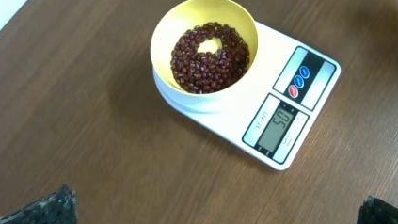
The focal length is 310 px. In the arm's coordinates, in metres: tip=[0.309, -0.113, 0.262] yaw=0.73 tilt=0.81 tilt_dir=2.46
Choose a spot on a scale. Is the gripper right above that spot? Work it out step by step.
Scale: at (290, 113)
Where the gripper would land: (257, 213)
Gap right in the image ≈ 0.043 m
Gap up in the image ≈ 0.112 m
Image right, in the arm's axes = (cos(yaw), sin(yaw)) = (cos(0.73), sin(0.73)) = (0.745, 0.667)
Image up, in the arm's axes = (-sin(yaw), cos(yaw)) = (-0.667, 0.745)
Move = gap right * image right + gap up * image up = 0.043 * (0.745, 0.667) + 0.112 * (-0.667, 0.745) = (-0.043, 0.112) m
New position = tip + move = (0.309, -0.113) + (-0.043, 0.112) = (0.266, -0.001) m
Length of the move = sqrt((-0.043)^2 + 0.112^2) = 0.120 m
Lined up (within 0.02 m)? 0.120 >= 0.02, so no
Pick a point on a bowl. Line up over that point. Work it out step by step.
Bowl: at (163, 75)
Where the gripper would land: (257, 213)
Gap right in the image ≈ -0.096 m
Gap up in the image ≈ 0.143 m
Image right, in the arm's axes = (cos(yaw), sin(yaw)) = (cos(0.73), sin(0.73)) = (0.745, 0.667)
Image up, in the arm's axes = (-sin(yaw), cos(yaw)) = (-0.667, 0.745)
Move = gap right * image right + gap up * image up = -0.096 * (0.745, 0.667) + 0.143 * (-0.667, 0.745) = (-0.167, 0.043) m
New position = tip + move = (0.309, -0.113) + (-0.167, 0.043) = (0.142, -0.070) m
Length of the move = sqrt((-0.167)^2 + 0.043^2) = 0.172 m
Lined up already (within 0.02 m)? 0.172 >= 0.02, so no
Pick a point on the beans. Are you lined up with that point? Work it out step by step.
Beans: at (201, 61)
Where the gripper would land: (257, 213)
Gap right in the image ≈ -0.058 m
Gap up in the image ≈ 0.169 m
Image right, in the arm's axes = (cos(yaw), sin(yaw)) = (cos(0.73), sin(0.73)) = (0.745, 0.667)
Image up, in the arm's axes = (-sin(yaw), cos(yaw)) = (-0.667, 0.745)
Move = gap right * image right + gap up * image up = -0.058 * (0.745, 0.667) + 0.169 * (-0.667, 0.745) = (-0.156, 0.087) m
New position = tip + move = (0.309, -0.113) + (-0.156, 0.087) = (0.153, -0.026) m
Length of the move = sqrt((-0.156)^2 + 0.087^2) = 0.179 m
Lined up (within 0.02 m)? 0.179 >= 0.02, so no
